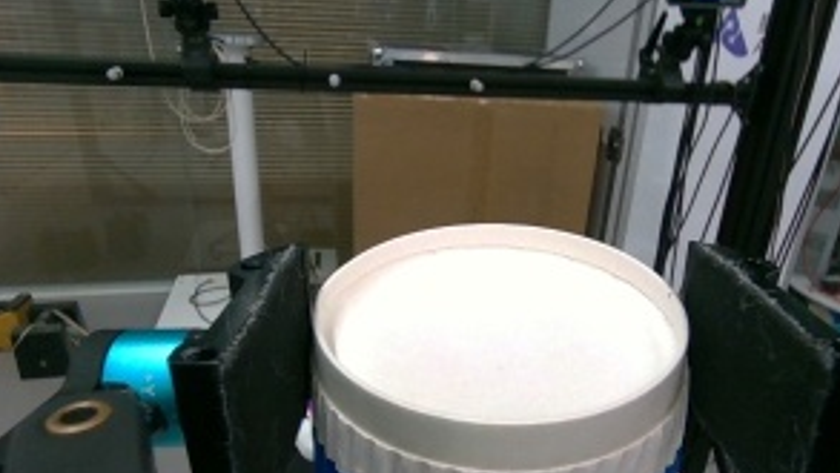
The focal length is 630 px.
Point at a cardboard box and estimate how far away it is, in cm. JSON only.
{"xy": [463, 159], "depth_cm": 178.5}
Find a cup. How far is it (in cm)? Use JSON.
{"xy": [503, 331], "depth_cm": 9.6}
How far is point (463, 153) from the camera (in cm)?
177.7
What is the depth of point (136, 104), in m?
2.180
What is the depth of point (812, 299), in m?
2.577
